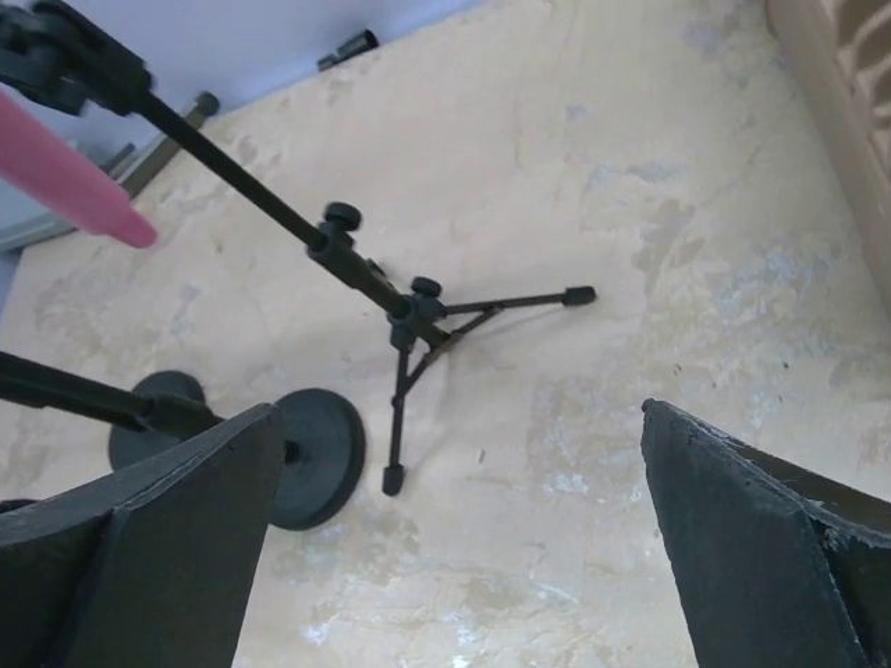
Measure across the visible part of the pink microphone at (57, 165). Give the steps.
Physical size: about 3.0 cm
Edge pixels: (32, 197), (71, 148)
Size in pixels = sqrt((71 - 32)^2 + (197 - 148)^2) = 63 px
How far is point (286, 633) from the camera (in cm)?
42.7
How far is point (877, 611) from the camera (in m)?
0.065
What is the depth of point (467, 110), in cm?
54.3
